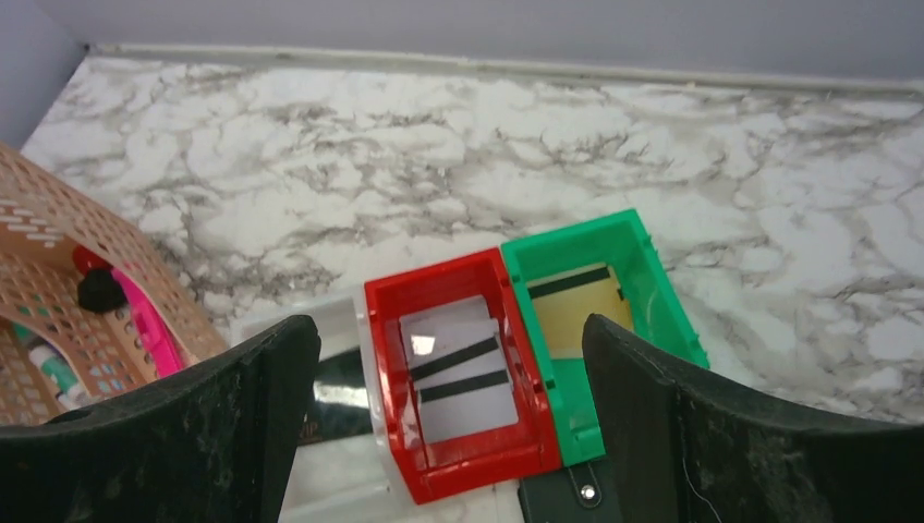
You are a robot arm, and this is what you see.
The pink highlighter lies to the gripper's left.
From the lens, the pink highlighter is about 47 centimetres away.
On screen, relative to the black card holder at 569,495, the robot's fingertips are higher.
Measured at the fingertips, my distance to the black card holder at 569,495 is 29 centimetres.
